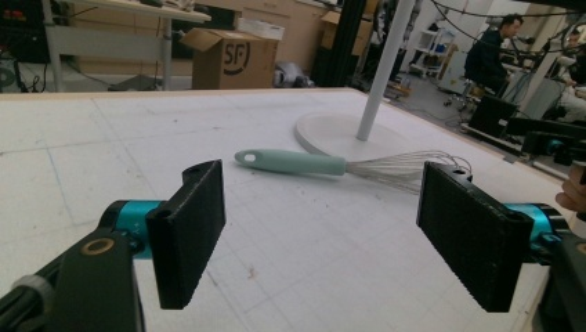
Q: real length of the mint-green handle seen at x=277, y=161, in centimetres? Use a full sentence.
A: End to end, the mint-green handle seen at x=277, y=161 spans about 12.8 cm.
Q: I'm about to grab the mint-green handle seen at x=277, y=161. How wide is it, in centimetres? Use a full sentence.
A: For the mint-green handle seen at x=277, y=161, the width is 2.6 cm.
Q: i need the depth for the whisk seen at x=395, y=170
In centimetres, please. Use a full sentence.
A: The distance between the lens and the whisk seen at x=395, y=170 is 39.8 cm.
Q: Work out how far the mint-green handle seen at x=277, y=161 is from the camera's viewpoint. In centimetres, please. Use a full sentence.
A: The mint-green handle seen at x=277, y=161 has a depth from the camera of 34.4 cm.
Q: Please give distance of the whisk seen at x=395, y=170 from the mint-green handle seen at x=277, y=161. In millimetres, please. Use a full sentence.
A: The Euclidean distance from the whisk seen at x=395, y=170 to the mint-green handle seen at x=277, y=161 measures 164 mm.
